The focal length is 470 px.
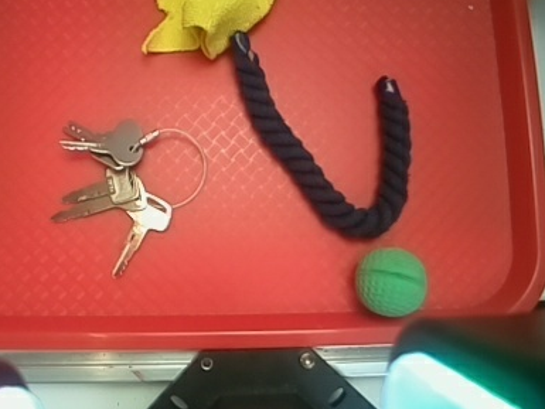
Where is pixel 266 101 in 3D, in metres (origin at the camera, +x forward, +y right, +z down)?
(0.288, -0.003, -0.063)

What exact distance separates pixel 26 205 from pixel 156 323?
4.22 inches

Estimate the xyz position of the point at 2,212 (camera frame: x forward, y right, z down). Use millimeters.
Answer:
(266, -163, 5)

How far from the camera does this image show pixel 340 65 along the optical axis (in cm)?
30.4

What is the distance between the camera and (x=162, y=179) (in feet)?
0.920

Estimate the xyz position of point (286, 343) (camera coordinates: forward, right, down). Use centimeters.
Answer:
(26.3, 0.9, 7.8)

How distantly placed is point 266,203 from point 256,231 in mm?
18

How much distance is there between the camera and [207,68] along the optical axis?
0.294m

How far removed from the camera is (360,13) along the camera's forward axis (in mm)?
310

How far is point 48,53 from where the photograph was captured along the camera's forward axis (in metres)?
0.283

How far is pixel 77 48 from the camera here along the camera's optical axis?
0.285 meters

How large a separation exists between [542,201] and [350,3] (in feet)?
0.567

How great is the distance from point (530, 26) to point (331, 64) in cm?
13.1

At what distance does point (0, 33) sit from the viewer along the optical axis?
280 mm

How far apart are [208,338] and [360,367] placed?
0.093 m

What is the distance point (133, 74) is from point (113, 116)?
30 mm

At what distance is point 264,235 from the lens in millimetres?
285

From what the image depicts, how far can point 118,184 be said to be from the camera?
0.275 metres
